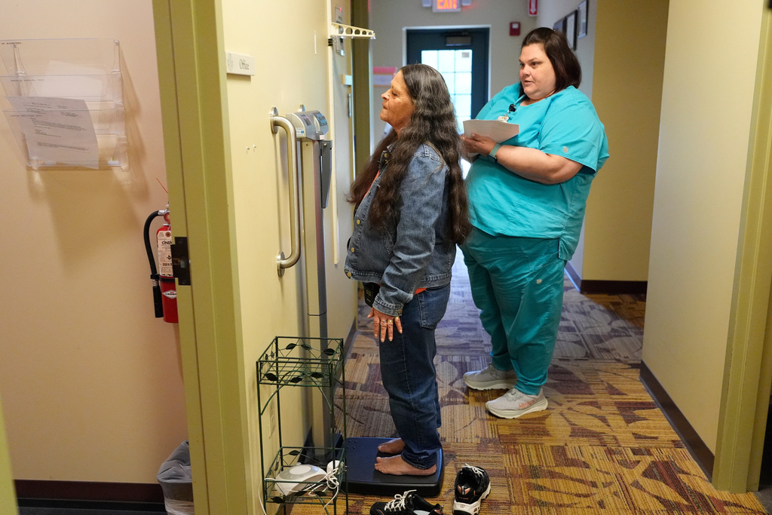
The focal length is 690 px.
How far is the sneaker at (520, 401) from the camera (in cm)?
312.9
